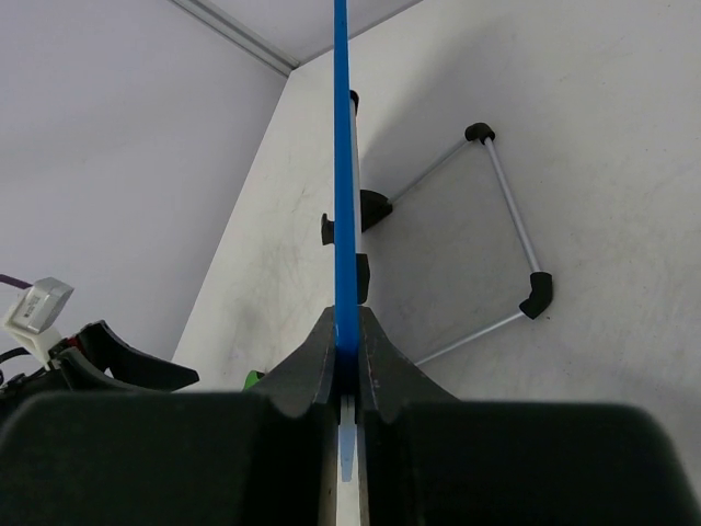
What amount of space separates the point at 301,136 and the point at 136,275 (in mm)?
390

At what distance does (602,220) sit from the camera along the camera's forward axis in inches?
8.73

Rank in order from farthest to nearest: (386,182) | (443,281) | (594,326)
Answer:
1. (386,182)
2. (443,281)
3. (594,326)

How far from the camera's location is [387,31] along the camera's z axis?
51.1cm

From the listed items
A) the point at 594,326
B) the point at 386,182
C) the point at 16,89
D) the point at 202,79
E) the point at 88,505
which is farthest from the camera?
the point at 202,79

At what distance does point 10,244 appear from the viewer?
0.646 m

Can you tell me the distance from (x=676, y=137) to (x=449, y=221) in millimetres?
140

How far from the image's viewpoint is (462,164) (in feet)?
1.055

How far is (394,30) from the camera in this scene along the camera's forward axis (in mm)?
496

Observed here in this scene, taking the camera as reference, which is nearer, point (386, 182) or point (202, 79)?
point (386, 182)

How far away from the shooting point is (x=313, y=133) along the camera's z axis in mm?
581

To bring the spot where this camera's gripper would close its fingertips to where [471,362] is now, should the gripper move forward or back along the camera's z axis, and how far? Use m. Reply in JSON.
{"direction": "forward", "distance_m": 0.107}

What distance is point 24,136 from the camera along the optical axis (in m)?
0.630

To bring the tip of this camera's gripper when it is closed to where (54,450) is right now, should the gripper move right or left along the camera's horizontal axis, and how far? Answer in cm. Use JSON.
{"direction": "left", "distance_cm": 2.1}

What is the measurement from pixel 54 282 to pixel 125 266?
1.273 feet

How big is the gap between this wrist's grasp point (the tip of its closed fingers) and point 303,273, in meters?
0.321

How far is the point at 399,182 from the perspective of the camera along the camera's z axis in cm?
38.1

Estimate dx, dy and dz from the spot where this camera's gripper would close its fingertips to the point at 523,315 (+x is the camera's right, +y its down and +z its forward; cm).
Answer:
(9.8, 0.8, 9.0)

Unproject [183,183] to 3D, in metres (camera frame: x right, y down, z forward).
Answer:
(-0.299, -0.151, 0.756)

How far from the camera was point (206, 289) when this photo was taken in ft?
2.392

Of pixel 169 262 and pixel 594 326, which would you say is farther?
pixel 169 262

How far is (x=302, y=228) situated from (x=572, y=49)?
320mm

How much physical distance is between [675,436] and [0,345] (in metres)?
0.840

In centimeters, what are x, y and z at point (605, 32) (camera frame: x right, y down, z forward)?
(15.6, -14.5, 26.0)

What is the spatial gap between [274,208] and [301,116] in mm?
156

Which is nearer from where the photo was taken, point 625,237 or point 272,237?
point 625,237

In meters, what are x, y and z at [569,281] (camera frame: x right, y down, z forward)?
(0.115, 0.007, 0.225)
